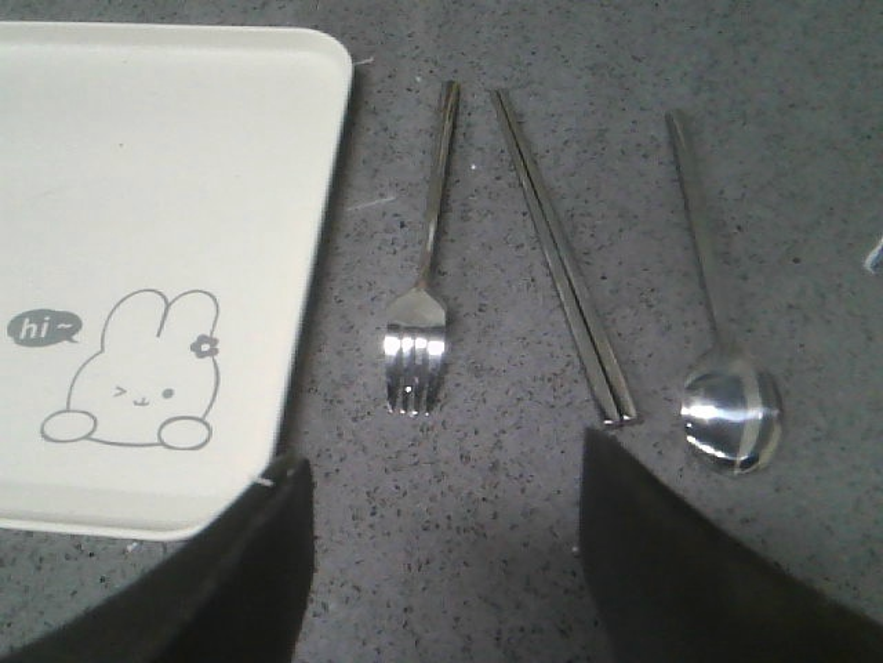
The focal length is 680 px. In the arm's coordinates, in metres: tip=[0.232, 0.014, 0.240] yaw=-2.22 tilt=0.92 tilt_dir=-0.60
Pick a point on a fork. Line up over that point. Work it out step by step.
Fork: at (418, 316)
Spot straight below the gripper: (481, 619)
Gap right in the picture ≈ -0.020 m
Gap up in the picture ≈ 0.116 m
Picture right, in the arm's axes = (cos(yaw), sin(yaw)) = (cos(-2.22), sin(-2.22)) = (-0.605, -0.797)
Picture up, in the arm's axes = (-sin(yaw), cos(yaw)) = (0.797, -0.605)
Move = gap right × picture right + gap up × picture up = -0.020 × (-0.605, -0.797) + 0.116 × (0.797, -0.605) = (0.105, -0.054) m
Goal = tip + move = (0.232, 0.014) + (0.105, -0.054) = (0.337, -0.040) m
Distance to move = √(0.105² + (-0.054)²) = 0.118 m
Lined up before the move (within 0.02 m)? 0.118 ≥ 0.02, so no
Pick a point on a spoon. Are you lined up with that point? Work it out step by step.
Spoon: at (731, 406)
Spot straight below the gripper: (481, 619)
Gap right in the picture ≈ 0.098 m
Gap up in the picture ≈ 0.072 m
Picture right, in the arm's axes = (cos(yaw), sin(yaw)) = (cos(-2.22), sin(-2.22)) = (-0.605, -0.797)
Picture up, in the arm's axes = (-sin(yaw), cos(yaw)) = (0.797, -0.605)
Move = gap right × picture right + gap up × picture up = 0.098 × (-0.605, -0.797) + 0.072 × (0.797, -0.605) = (-0.002, -0.122) m
Goal = tip + move = (0.232, 0.014) + (-0.002, -0.122) = (0.230, -0.108) m
Distance to move = √((-0.002)² + (-0.122)²) = 0.122 m
Lined up (within 0.02 m)? 0.122 ≥ 0.02, so no
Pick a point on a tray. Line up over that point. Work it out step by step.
Tray: at (167, 151)
Spot straight below the gripper: (481, 619)
Gap right in the picture ≈ -0.146 m
Gap up in the picture ≈ 0.216 m
Picture right, in the arm's axes = (cos(yaw), sin(yaw)) = (cos(-2.22), sin(-2.22)) = (-0.605, -0.797)
Picture up, in the arm's axes = (-sin(yaw), cos(yaw)) = (0.797, -0.605)
Move = gap right × picture right + gap up × picture up = -0.146 × (-0.605, -0.797) + 0.216 × (0.797, -0.605) = (0.260, -0.014) m
Goal = tip + move = (0.232, 0.014) + (0.260, -0.014) = (0.492, 0.000) m
Distance to move = √(0.260² + (-0.014)²) = 0.260 m
Lined up before the move (within 0.02 m)? 0.260 ≥ 0.02, so no
